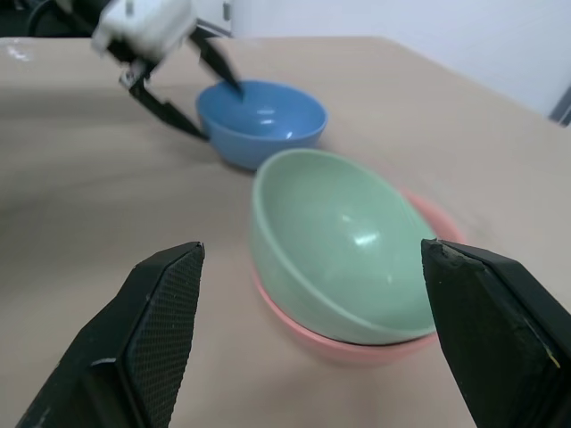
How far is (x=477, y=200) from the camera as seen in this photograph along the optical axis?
0.380m

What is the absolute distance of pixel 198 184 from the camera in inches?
12.86

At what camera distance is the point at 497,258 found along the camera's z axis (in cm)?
7.5

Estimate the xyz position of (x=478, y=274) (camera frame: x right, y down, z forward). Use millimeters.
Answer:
(40, 12, 71)

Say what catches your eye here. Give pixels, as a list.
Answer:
- pink bowl (441, 221)

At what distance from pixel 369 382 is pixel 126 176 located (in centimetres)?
26.3

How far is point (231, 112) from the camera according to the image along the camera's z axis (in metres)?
0.362

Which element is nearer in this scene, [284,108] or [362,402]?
[362,402]

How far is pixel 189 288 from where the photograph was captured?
0.088 meters

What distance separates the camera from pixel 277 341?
8.75 inches

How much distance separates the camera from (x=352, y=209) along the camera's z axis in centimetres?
26.6

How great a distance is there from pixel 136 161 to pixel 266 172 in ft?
0.576

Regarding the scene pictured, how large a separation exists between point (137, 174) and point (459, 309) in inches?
12.09

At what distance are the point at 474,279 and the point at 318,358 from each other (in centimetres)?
16.6

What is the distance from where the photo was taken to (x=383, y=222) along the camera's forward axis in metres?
0.259

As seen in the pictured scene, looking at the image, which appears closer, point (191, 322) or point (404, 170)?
point (191, 322)

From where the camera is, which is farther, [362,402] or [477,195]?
[477,195]

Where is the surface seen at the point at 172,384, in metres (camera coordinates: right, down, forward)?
(-0.023, 0.037, 0.075)
